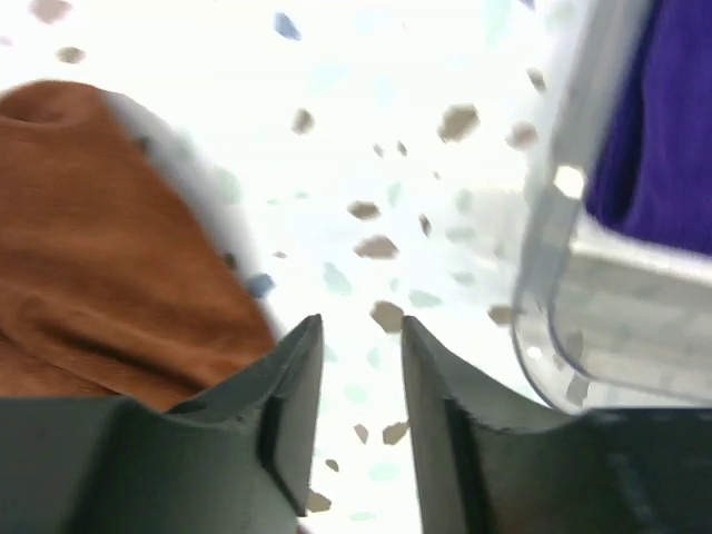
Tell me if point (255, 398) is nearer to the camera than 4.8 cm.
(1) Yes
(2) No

(2)

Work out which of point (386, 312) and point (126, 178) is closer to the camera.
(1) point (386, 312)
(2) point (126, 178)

(2)

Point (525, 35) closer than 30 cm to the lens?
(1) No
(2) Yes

(2)

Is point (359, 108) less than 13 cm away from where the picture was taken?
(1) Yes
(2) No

(2)

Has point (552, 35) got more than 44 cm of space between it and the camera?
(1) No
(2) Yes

(1)

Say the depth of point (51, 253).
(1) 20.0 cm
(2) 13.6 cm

(1)

